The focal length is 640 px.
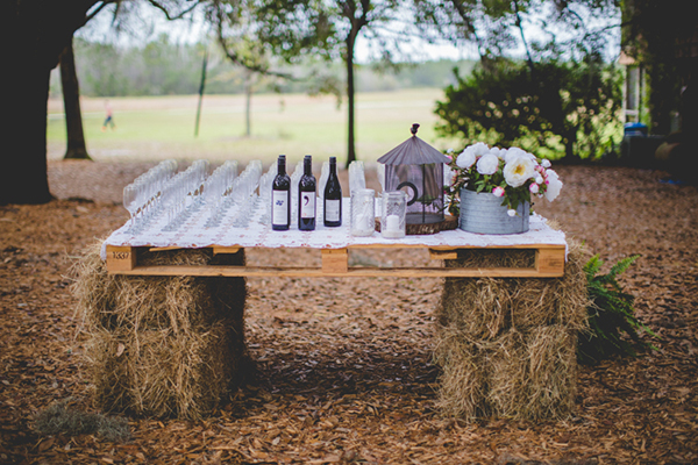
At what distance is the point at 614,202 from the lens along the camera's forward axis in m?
9.06

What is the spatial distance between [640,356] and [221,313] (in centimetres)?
255

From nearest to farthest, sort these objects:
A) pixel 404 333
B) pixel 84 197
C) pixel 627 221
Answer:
pixel 404 333, pixel 627 221, pixel 84 197

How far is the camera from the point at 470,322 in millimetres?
3146

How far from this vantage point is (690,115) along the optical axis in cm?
1034

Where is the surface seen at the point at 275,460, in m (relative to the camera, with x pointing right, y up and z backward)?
(-0.33, -1.02, -2.88)

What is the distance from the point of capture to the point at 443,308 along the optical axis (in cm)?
375

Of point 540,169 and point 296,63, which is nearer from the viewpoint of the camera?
point 540,169

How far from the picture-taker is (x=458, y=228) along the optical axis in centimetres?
321

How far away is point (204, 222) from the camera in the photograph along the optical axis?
325 centimetres

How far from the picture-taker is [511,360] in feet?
10.2

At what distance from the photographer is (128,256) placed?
295 centimetres

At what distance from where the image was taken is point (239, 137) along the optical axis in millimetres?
24391

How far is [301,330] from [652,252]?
385 centimetres

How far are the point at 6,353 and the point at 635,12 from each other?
9.96 metres

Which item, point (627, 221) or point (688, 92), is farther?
point (688, 92)

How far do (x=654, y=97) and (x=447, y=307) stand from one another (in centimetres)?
1163

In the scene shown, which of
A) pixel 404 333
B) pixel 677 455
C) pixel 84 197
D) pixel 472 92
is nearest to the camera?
pixel 677 455

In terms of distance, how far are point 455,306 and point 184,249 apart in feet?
4.67

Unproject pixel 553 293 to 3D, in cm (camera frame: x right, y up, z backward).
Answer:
(96, -29, -304)

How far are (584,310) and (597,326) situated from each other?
0.93 meters

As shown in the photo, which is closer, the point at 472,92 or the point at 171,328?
the point at 171,328

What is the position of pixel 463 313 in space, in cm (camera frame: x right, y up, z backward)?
(58, -41, -324)
